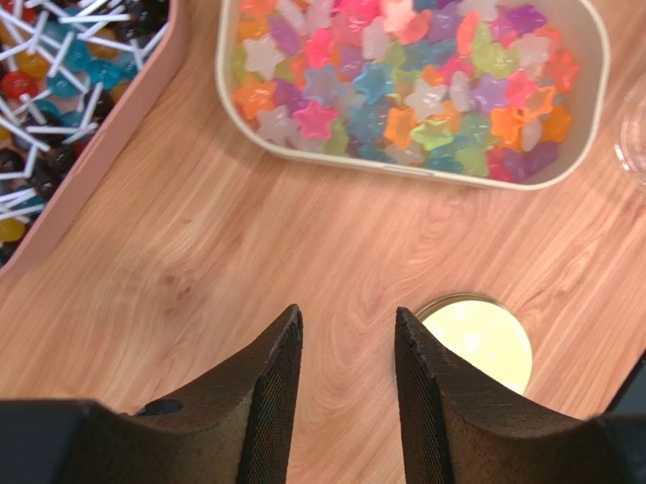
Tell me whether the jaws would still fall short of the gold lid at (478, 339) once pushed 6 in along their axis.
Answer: no
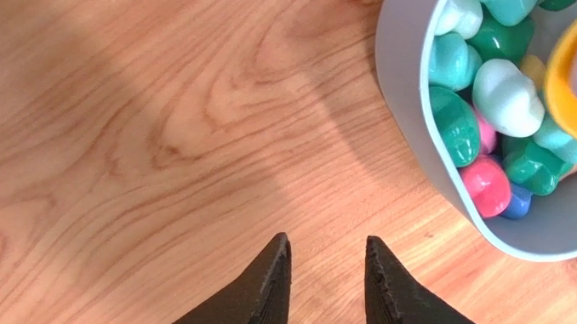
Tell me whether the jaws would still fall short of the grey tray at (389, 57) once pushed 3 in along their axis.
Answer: no
